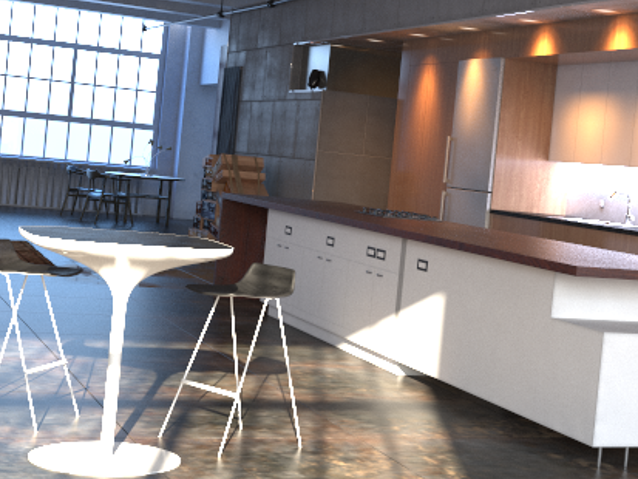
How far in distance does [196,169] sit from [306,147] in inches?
393

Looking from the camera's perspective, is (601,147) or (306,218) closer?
(306,218)

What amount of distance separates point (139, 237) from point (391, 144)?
33.4 feet

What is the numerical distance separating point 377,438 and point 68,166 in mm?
19419

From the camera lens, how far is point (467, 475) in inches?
243

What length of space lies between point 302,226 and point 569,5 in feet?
8.86

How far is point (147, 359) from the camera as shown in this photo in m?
8.84

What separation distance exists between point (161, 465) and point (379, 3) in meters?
9.03

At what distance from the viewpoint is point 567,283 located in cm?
695

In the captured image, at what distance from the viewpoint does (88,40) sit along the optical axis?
25.6 m

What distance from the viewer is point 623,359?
21.2 feet

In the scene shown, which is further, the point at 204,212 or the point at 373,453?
the point at 204,212

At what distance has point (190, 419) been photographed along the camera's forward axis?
7.01 metres

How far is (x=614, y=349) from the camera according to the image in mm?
6452

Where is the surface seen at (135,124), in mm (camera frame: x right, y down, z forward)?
(-3346, -2134, 25964)

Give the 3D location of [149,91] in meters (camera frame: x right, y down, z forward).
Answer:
(-3.10, -2.74, 25.98)

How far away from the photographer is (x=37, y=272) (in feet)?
21.3

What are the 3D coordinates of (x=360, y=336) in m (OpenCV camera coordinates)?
(0.29, 0.66, 9.49)

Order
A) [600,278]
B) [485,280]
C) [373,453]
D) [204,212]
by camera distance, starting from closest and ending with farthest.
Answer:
1. [373,453]
2. [600,278]
3. [485,280]
4. [204,212]

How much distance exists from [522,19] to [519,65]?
0.95 metres

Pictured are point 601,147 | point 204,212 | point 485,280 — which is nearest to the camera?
point 485,280

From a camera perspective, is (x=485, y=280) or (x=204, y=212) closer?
(x=485, y=280)

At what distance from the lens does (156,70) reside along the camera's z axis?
2600 cm
